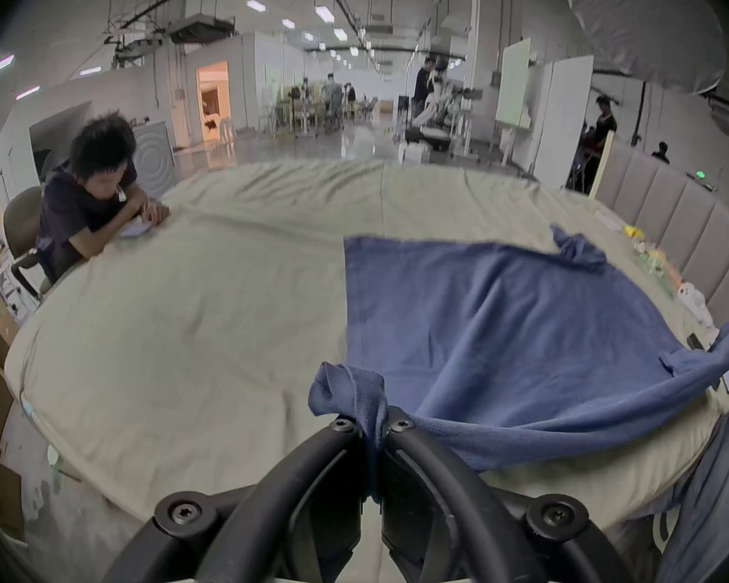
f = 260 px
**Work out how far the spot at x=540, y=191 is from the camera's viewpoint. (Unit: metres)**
Around 0.832 metres

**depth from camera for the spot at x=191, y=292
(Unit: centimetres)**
Around 34.4 centimetres

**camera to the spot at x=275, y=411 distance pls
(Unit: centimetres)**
Around 21.9 centimetres

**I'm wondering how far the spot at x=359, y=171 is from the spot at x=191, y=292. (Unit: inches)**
Around 26.4 inches

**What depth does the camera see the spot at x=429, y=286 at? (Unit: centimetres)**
Around 36.2 centimetres

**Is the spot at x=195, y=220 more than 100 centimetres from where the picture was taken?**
No

